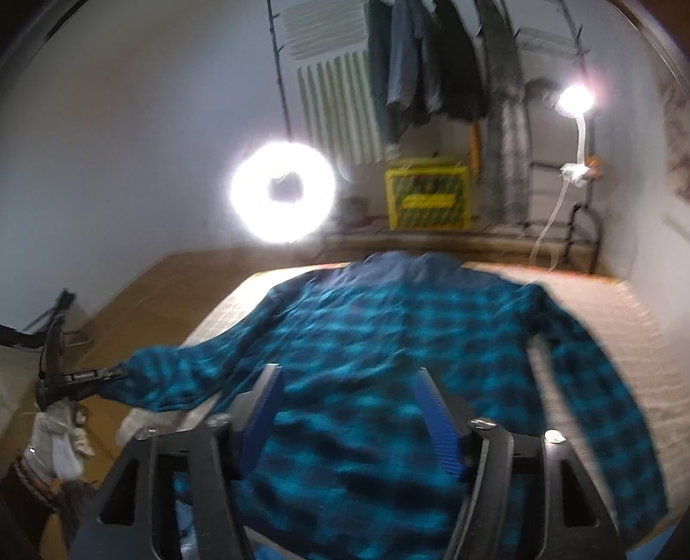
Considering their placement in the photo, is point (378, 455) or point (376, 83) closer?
point (378, 455)

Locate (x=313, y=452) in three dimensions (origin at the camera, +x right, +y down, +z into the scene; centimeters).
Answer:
(-4.2, 19.9, 29.9)

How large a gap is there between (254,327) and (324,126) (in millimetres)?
1002

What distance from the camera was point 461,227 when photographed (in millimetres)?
1086

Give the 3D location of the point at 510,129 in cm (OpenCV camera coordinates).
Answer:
(60.1, -61.6, 69.1)

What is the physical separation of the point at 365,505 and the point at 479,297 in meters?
0.439

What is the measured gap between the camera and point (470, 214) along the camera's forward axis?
1.054m

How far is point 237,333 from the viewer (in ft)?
1.886

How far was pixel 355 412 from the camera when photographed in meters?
0.344

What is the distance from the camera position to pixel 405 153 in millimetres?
1128

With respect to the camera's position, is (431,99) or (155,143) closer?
(431,99)

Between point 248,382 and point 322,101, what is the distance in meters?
1.195

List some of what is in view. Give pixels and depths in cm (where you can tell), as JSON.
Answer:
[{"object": "ring light", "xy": [283, 192]}, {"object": "lamp", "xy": [574, 101]}, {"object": "yellow box", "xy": [427, 200], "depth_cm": 106.2}, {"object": "beige checked bed", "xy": [625, 319]}, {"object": "teal plaid shirt", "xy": [388, 328], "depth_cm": 48.6}]

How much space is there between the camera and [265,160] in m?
0.752

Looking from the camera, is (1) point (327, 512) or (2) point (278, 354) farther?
(2) point (278, 354)

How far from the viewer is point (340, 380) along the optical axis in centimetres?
40.0

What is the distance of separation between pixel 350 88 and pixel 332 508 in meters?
1.359

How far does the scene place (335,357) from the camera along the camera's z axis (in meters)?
0.453
